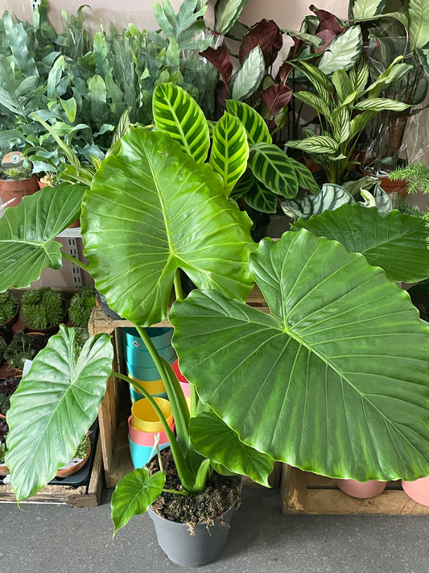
Relative to the camera, the teal plastic pot at [146, 363] sits at a depth of 1.81 m.
Depth-wise, the dark gray plastic pot at [192, 543] exceeds the giant elephant ear leaf at [162, 227] by 0.27 m.
From the viewpoint of this photo, the point at [125, 217] is 1.33 m away.
